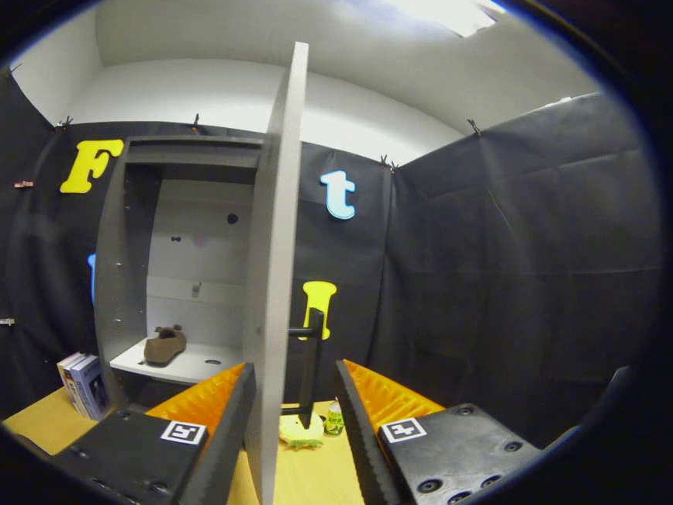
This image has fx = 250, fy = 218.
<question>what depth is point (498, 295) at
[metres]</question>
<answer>0.703 metres</answer>
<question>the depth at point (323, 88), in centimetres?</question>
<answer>127.6 centimetres</answer>
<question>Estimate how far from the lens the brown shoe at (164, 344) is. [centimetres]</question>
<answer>47.6 centimetres</answer>
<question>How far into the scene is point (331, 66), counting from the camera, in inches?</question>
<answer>48.7 inches</answer>
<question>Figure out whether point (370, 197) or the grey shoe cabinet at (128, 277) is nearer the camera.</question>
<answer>The grey shoe cabinet at (128, 277)</answer>
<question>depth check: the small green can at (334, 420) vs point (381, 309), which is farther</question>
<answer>Point (381, 309)</answer>
